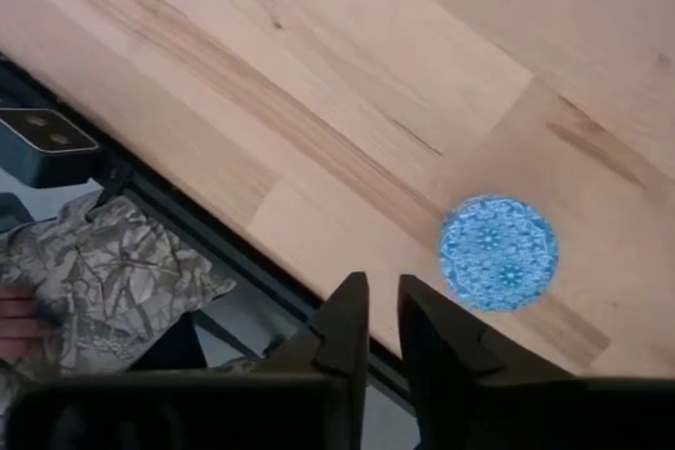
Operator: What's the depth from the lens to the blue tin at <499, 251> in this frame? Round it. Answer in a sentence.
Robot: Looking through the camera, the blue tin at <499, 251> is about 21 centimetres away.
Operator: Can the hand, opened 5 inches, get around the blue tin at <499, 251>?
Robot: Yes.
